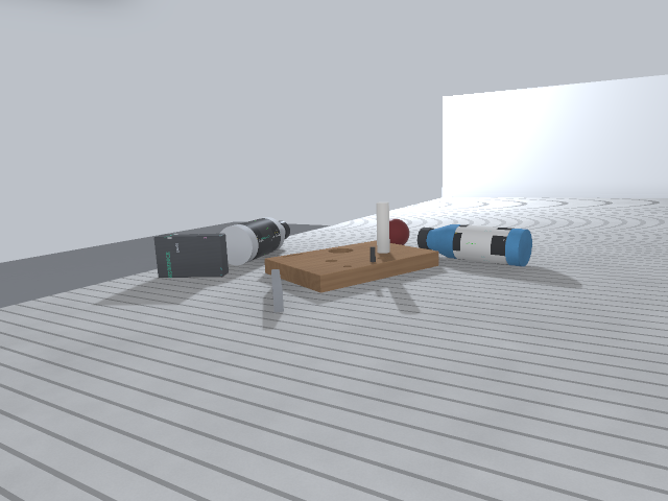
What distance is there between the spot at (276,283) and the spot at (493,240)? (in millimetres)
259 mm

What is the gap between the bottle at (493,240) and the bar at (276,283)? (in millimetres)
207 mm

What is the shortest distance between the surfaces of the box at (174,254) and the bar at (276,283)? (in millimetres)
81 mm

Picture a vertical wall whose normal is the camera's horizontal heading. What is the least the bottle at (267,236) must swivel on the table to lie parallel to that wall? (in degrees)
71°

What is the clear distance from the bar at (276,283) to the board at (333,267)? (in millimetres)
16 mm

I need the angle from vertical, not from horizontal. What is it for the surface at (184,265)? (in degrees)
0°

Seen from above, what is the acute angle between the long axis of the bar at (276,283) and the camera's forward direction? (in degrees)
8°

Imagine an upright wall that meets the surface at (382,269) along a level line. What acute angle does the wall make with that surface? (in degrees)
0°

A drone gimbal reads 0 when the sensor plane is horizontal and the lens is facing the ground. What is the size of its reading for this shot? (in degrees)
79°

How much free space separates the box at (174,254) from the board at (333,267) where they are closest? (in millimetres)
44 mm

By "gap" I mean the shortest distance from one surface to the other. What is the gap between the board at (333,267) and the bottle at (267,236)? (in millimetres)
46 mm

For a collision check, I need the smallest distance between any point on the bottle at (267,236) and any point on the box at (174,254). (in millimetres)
39 mm

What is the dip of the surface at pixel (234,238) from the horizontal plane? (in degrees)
90°

